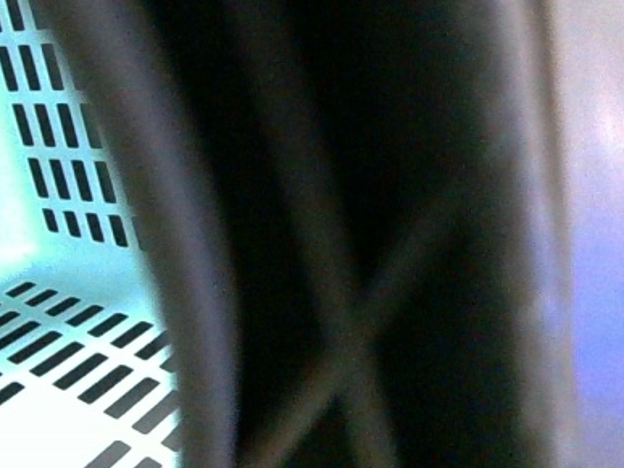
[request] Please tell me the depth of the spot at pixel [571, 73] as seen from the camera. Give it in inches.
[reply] about 2.8 inches
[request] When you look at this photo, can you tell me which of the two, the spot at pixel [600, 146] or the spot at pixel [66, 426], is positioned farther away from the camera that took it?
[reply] the spot at pixel [66, 426]
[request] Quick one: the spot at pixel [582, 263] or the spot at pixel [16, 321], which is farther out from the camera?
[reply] the spot at pixel [16, 321]
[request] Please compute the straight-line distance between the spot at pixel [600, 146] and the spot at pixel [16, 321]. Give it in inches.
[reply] about 10.9 inches
